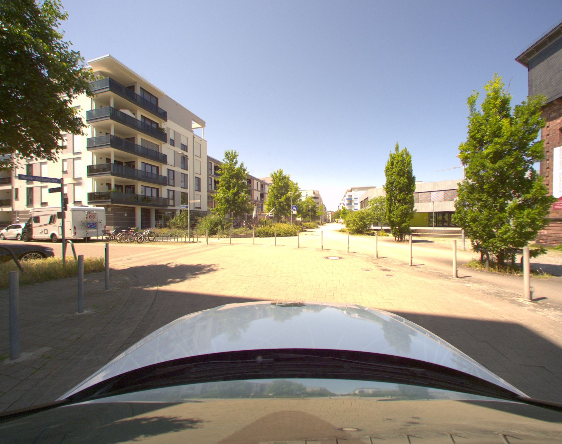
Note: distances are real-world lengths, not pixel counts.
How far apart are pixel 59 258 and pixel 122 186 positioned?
22096 millimetres

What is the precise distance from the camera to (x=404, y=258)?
7.92 meters

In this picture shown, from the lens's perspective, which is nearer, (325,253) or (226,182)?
(325,253)

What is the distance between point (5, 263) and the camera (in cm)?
609

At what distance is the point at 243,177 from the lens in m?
21.7

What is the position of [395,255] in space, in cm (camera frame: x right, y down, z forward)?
(463, 142, 881)

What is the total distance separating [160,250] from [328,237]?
1286 cm

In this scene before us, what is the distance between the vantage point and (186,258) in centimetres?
890

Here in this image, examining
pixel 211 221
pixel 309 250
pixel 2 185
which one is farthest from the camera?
pixel 2 185

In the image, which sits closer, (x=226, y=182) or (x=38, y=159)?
(x=38, y=159)

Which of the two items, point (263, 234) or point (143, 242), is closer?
point (143, 242)

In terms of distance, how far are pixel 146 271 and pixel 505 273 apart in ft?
34.6

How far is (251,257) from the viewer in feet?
29.6

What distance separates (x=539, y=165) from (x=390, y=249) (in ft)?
66.4

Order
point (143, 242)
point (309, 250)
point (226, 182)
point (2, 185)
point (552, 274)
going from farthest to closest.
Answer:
point (2, 185)
point (226, 182)
point (143, 242)
point (309, 250)
point (552, 274)

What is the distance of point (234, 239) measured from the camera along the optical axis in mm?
16781

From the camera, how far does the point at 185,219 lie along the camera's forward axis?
2181cm

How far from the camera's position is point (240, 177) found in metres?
21.7

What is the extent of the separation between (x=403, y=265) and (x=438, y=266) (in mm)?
984

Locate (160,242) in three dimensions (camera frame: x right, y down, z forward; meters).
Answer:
(-9.13, 1.56, 15.37)

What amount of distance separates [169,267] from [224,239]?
9.30 meters

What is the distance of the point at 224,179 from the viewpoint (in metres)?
21.7

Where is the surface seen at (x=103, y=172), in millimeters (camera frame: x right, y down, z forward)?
(-18364, -4770, 21269)
